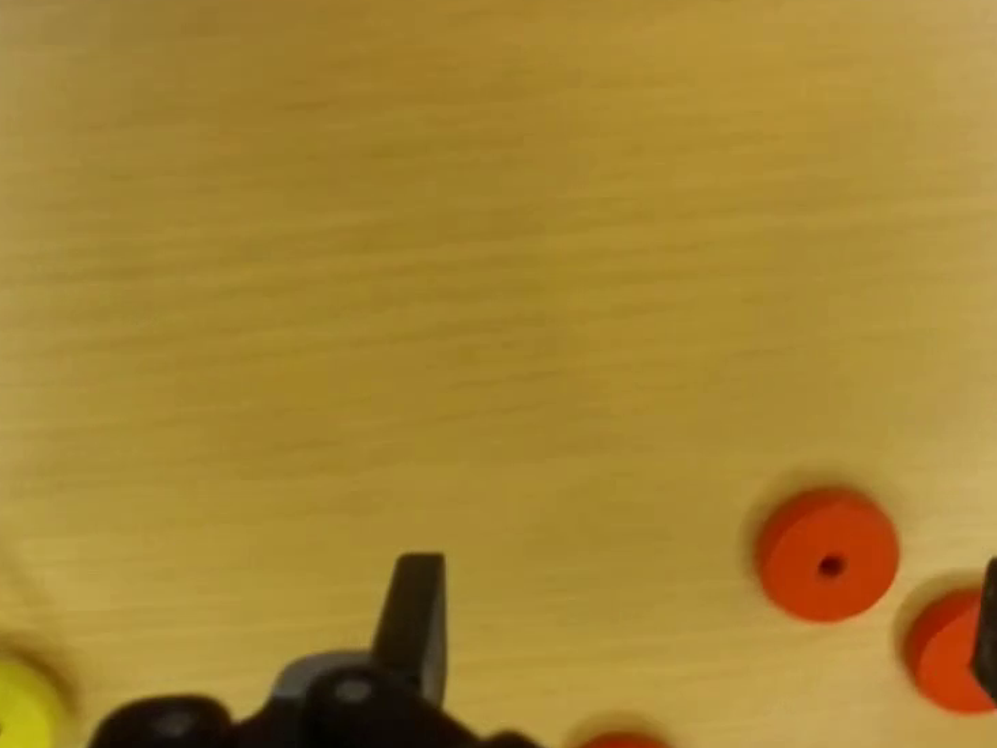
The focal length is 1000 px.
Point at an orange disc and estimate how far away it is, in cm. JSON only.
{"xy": [829, 540], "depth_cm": 26.3}
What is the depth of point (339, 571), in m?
0.275
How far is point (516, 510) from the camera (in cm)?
26.8
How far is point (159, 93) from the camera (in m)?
0.223
